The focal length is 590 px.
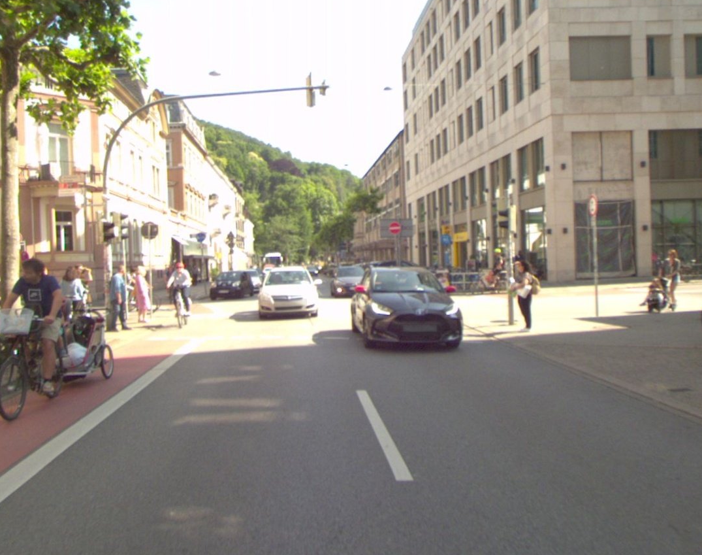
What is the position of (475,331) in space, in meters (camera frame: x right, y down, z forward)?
(2.89, 1.27, 14.22)

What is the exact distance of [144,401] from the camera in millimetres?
7557

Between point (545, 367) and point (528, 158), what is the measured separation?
27.8 metres

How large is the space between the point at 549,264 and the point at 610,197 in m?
4.67

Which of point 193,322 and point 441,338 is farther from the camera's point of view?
point 193,322

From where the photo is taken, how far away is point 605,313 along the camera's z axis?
1777 centimetres

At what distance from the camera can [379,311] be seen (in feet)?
37.3

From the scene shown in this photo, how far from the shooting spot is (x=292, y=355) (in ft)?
35.3

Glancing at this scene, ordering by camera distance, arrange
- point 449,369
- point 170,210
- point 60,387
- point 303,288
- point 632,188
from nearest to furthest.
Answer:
1. point 60,387
2. point 449,369
3. point 303,288
4. point 632,188
5. point 170,210

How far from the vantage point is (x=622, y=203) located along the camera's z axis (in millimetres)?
31891

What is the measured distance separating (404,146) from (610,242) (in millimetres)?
42725

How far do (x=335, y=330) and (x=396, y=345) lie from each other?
3165 millimetres

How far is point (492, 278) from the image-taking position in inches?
1058

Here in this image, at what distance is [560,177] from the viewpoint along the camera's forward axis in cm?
3130

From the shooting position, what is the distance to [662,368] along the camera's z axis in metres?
9.01

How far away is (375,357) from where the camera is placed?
10.7 meters

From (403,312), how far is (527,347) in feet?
8.29

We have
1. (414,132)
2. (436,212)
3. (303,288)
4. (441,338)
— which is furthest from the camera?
(414,132)

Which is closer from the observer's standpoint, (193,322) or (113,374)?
(113,374)

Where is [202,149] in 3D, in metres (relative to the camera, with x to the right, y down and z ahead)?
(-16.30, -13.89, 63.53)

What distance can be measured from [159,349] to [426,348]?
18.1 feet

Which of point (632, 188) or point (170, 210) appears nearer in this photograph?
point (632, 188)

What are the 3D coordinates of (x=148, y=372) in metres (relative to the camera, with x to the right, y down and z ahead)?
(-3.33, 1.54, 9.55)
